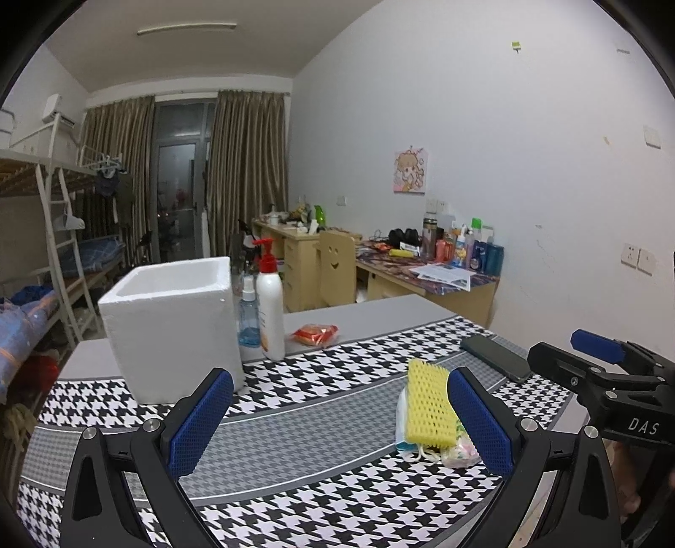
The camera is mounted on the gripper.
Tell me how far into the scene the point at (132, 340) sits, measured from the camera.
9.3 inches.
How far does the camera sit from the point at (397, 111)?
59.4 inches.
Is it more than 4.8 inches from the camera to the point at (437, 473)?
Yes.
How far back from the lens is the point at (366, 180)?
77.4 inches.
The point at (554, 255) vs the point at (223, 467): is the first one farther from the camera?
Yes.
